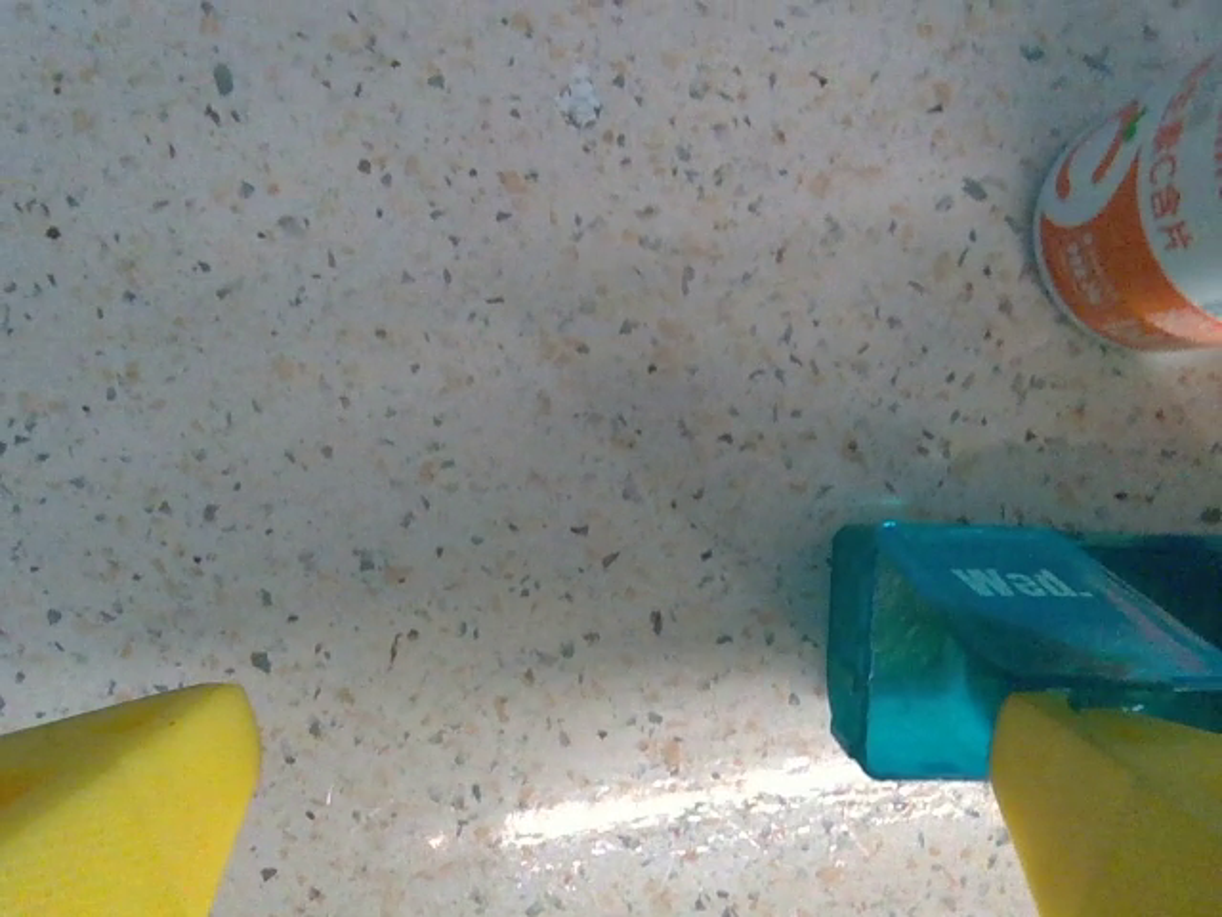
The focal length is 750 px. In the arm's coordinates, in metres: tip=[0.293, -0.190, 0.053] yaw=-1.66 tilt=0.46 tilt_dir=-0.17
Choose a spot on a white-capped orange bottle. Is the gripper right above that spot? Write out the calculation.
White-capped orange bottle: pixel (1131, 199)
Where the gripper would land: (612, 641)
Offset right in the image ≈ 0.074 m
Offset up in the image ≈ 0.072 m
Image right, in the arm's axes = (cos(yaw), sin(yaw)) = (cos(-1.66), sin(-1.66)) = (-0.089, -0.996)
Image up, in the arm's axes = (-sin(yaw), cos(yaw)) = (0.996, -0.089)
Move = offset right * image right + offset up * image up = 0.074 * (-0.089, -0.996) + 0.072 * (0.996, -0.089) = (0.065, -0.080) m
New position = tip + move = (0.293, -0.190) + (0.065, -0.080) = (0.358, -0.270) m
Distance to move = sqrt(0.065^2 + (-0.080)^2) = 0.103 m
Lined up (within 0.02 m)? 0.103 >= 0.02, so no
